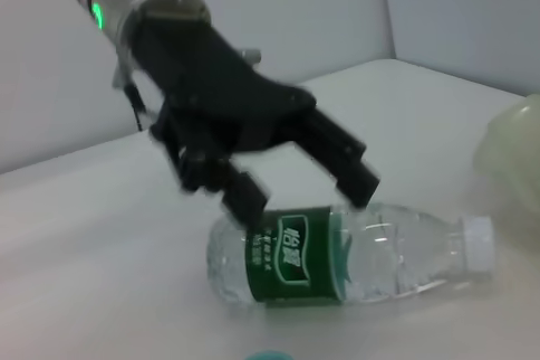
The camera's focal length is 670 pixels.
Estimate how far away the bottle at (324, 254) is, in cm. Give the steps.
Actual size ≈ 17.6 cm
Endpoints: (207, 257), (493, 250)
Size in the image = √((493 - 207)² + (257 - 250)²) = 286 px
Depth = focal length × actual size / size in the image = 670 × 17.6 / 286 = 41.2 cm
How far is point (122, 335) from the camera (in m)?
0.447
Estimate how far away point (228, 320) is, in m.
0.440
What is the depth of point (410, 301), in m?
0.422
